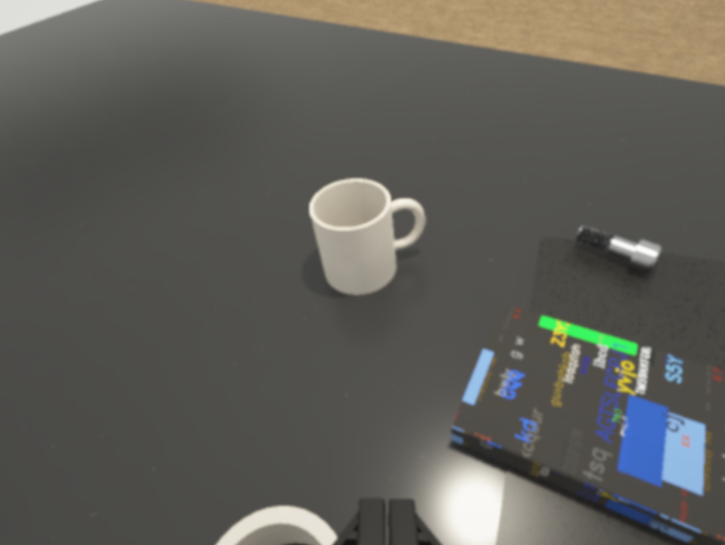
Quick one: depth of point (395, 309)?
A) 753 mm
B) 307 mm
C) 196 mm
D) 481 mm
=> D) 481 mm
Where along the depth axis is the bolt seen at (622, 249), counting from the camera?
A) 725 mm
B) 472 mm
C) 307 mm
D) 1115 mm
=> B) 472 mm
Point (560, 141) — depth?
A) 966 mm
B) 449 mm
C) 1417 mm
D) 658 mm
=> D) 658 mm
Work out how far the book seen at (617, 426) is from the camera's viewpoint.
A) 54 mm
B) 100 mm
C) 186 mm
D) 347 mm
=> D) 347 mm
